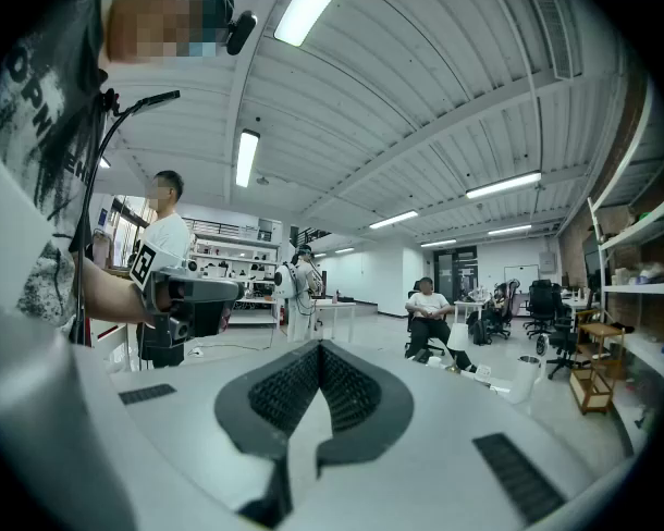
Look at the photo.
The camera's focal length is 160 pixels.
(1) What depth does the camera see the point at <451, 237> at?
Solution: about 4.713 m
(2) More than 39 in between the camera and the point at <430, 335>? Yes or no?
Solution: yes
